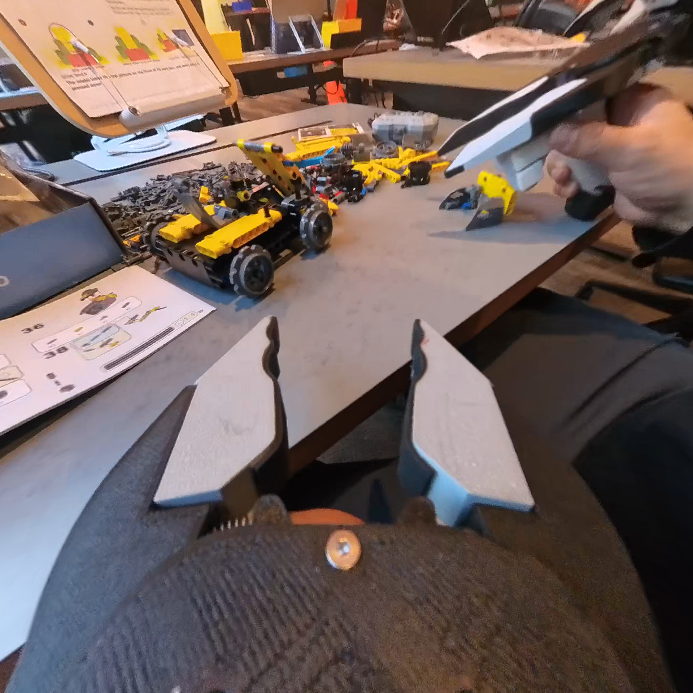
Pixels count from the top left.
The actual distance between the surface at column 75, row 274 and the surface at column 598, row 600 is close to 36.4 cm.
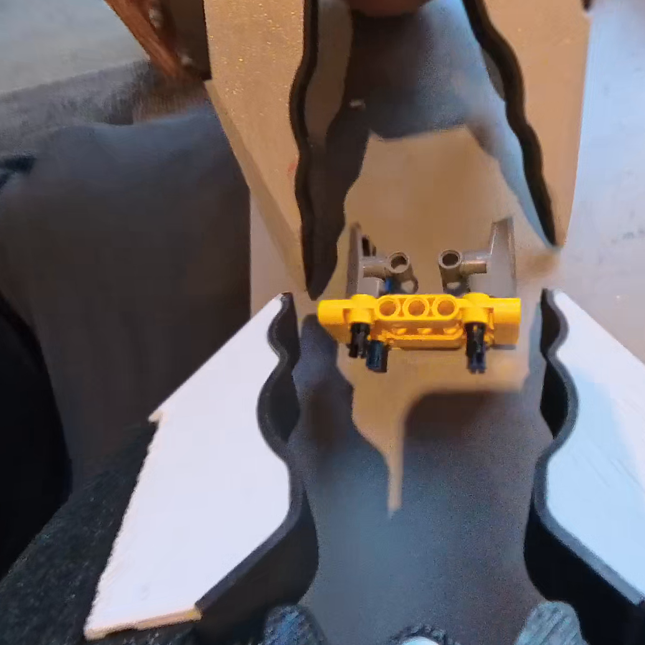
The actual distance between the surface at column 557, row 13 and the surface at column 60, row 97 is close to 152.5 cm.
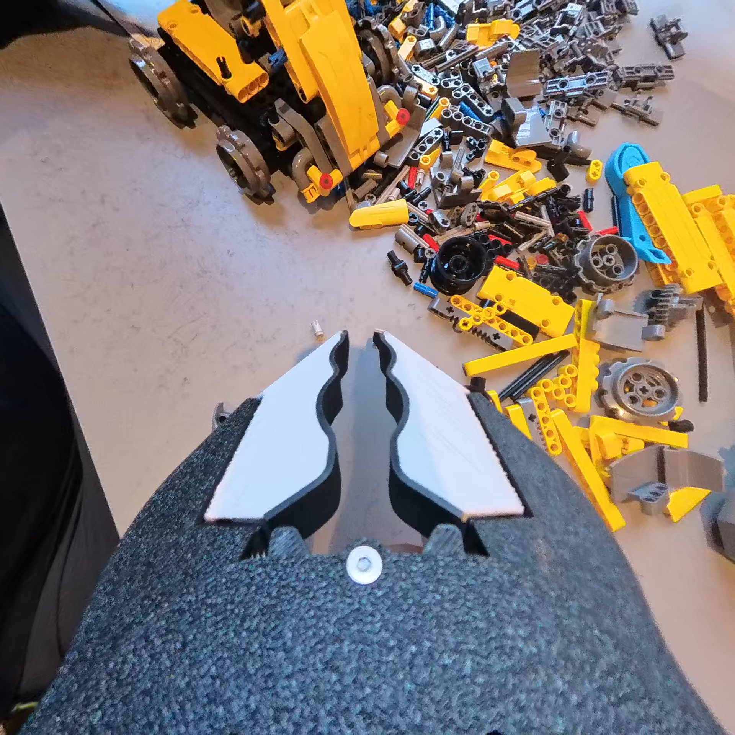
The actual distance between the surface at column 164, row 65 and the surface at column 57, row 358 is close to 18.6 cm.
